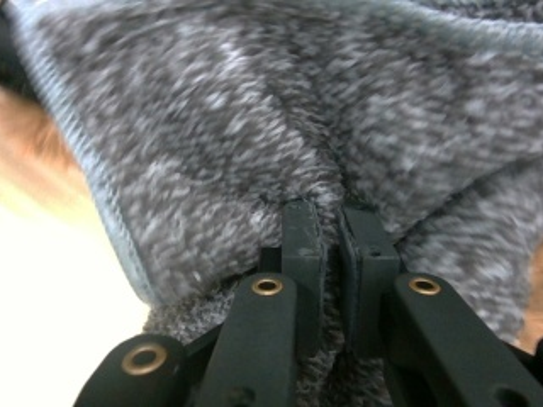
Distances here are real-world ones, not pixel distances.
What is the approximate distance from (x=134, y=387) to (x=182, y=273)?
2.12 inches

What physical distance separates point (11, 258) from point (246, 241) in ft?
0.522

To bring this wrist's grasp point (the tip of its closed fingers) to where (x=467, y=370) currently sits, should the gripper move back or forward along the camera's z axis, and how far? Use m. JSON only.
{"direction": "back", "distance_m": 0.062}

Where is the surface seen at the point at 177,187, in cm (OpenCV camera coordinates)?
(-2.6, -0.5, 10.6)

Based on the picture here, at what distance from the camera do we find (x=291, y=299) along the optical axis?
68 millimetres

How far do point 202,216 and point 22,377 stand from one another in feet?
0.476

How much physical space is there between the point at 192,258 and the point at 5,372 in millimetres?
142

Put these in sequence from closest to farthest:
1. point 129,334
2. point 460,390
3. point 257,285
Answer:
point 460,390 → point 257,285 → point 129,334

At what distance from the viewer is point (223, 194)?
4.31 inches

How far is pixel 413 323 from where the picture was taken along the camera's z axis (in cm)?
6.1

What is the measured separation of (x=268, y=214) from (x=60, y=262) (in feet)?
0.472

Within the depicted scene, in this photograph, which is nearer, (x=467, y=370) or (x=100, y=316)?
(x=467, y=370)

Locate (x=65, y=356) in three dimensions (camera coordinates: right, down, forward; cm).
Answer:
(-10.0, 7.5, 18.4)

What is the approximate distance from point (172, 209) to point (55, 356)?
0.132 m

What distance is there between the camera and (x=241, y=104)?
98 millimetres

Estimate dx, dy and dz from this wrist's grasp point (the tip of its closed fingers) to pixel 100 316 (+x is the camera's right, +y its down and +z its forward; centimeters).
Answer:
(-10.1, 5.1, 8.0)

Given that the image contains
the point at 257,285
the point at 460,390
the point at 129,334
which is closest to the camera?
the point at 460,390

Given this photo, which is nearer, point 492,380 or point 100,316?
point 492,380

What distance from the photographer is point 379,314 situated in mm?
78

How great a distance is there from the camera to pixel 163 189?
0.105 metres

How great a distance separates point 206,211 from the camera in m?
0.107

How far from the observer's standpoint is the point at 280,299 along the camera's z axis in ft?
0.224

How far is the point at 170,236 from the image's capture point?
106 mm

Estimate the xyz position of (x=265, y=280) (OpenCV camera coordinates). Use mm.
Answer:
(-1, 15, 74)

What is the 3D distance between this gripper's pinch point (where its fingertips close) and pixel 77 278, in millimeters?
147

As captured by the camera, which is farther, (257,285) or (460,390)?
(257,285)
